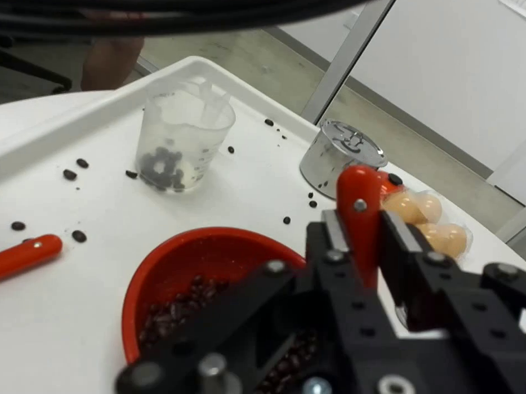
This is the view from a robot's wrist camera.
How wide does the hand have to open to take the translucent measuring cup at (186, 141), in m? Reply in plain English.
To fit around the translucent measuring cup at (186, 141), the fingers should spread 0.070m.
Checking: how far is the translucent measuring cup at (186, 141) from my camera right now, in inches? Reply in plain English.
The range from the camera to the translucent measuring cup at (186, 141) is 13.7in.
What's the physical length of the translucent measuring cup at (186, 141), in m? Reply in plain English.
The longest visible dimension of the translucent measuring cup at (186, 141) is 0.119m.
